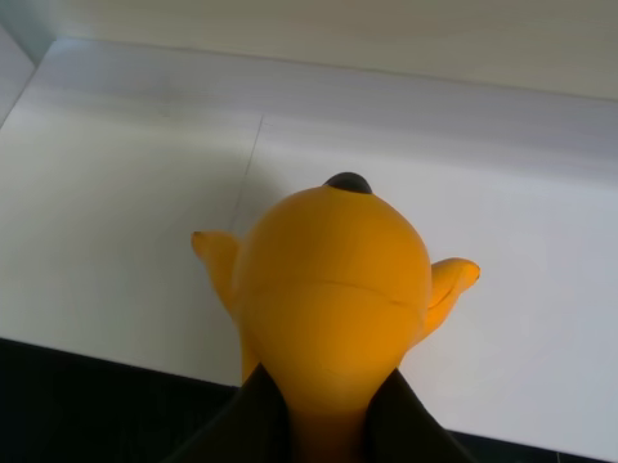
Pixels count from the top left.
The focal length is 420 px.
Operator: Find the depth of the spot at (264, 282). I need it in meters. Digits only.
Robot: 0.080
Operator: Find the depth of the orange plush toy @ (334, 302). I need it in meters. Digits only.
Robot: 0.074
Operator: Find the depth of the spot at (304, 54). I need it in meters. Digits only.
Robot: 0.255
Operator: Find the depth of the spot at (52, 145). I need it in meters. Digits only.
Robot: 0.242
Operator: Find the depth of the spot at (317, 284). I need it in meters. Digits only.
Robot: 0.075
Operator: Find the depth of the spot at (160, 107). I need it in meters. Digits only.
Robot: 0.252
